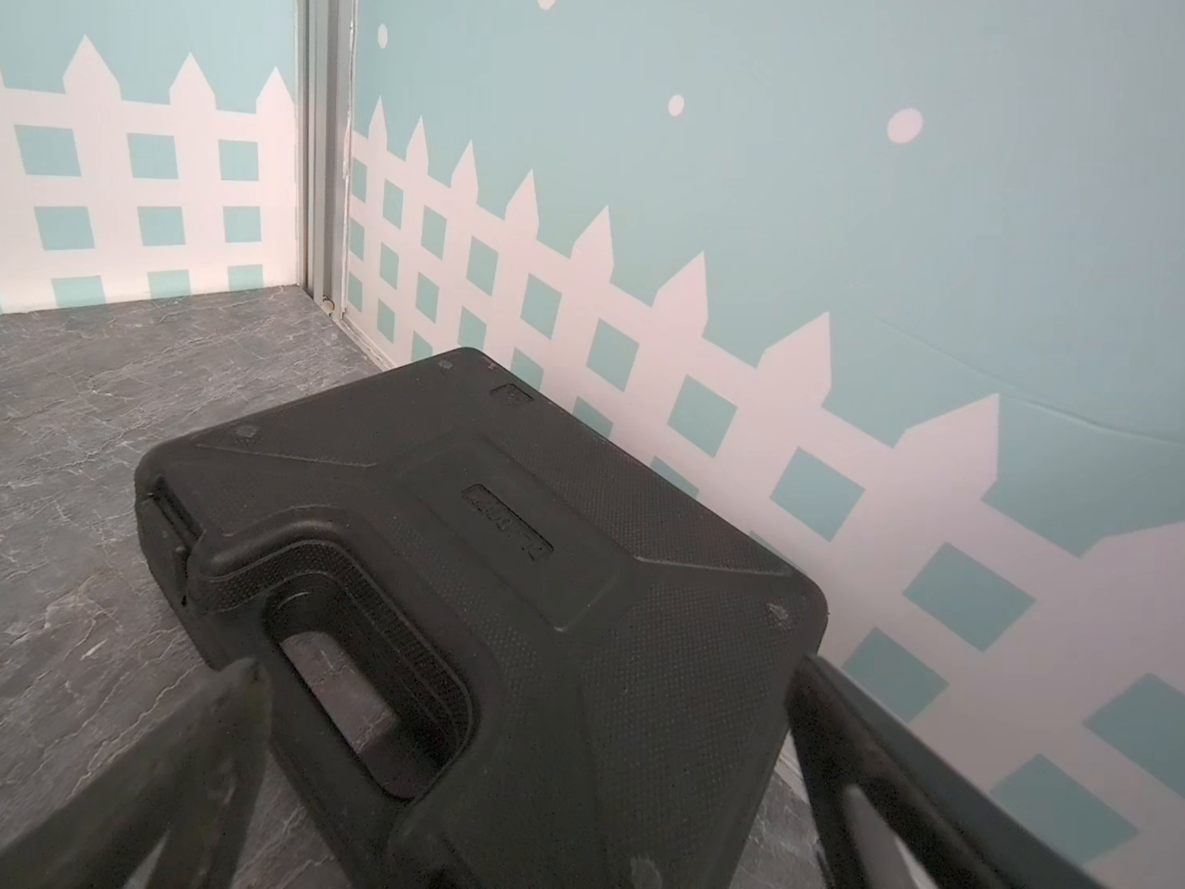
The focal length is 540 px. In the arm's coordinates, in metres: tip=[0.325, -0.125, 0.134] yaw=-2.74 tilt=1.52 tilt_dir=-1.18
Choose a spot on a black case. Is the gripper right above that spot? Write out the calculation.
Black case: at (577, 635)
Going straight down, the gripper lands at: (482, 868)
Error right in the picture ≈ 0.028 m
Error up in the picture ≈ 0.062 m
Picture right, in the arm's axes = (cos(yaw), sin(yaw)) = (cos(-2.74), sin(-2.74)) = (-0.920, -0.391)
Picture up, in the arm's axes = (-sin(yaw), cos(yaw)) = (0.391, -0.920)
Move = error right · picture right + error up · picture up = 0.028 · (-0.920, -0.391) + 0.062 · (0.391, -0.920) = (-0.002, -0.068) m
Goal = tip + move = (0.325, -0.125) + (-0.002, -0.068) = (0.323, -0.193) m
Distance to move = √((-0.002)² + (-0.068)²) = 0.068 m
Lined up (within 0.02 m)? 0.068 ≥ 0.02, so no
